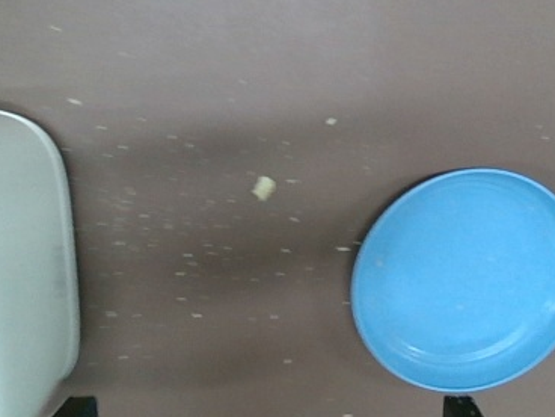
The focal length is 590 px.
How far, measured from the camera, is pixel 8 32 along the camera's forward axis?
0.43 m

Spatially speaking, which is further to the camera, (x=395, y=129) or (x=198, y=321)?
(x=198, y=321)

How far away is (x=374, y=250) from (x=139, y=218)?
192 mm

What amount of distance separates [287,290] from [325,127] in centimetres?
14.1

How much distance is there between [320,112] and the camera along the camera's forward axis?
17.98 inches

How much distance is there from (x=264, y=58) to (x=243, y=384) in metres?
0.28

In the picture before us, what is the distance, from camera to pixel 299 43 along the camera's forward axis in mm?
442

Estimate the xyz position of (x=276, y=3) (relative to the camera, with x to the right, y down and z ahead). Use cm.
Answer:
(0.0, -15.3, 43.3)

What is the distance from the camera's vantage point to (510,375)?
1.644 feet

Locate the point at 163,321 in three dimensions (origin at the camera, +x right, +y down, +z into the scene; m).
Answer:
(-0.095, 0.094, 0.500)

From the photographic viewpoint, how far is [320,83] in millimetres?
450

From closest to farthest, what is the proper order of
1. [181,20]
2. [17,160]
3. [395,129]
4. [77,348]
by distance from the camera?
[17,160] → [181,20] → [395,129] → [77,348]

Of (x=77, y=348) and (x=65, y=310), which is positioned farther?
(x=77, y=348)

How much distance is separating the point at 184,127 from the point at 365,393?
0.28 metres

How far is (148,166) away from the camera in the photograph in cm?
46.4

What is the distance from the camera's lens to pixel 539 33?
0.45 metres

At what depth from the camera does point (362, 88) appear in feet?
1.49

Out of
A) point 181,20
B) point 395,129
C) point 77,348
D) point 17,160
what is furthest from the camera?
point 77,348

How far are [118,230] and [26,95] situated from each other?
0.404 ft

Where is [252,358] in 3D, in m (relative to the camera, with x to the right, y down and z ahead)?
(-0.021, 0.130, 0.513)

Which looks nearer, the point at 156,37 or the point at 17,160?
the point at 17,160

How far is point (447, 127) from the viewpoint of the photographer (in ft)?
1.52

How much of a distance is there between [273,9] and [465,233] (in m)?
0.24
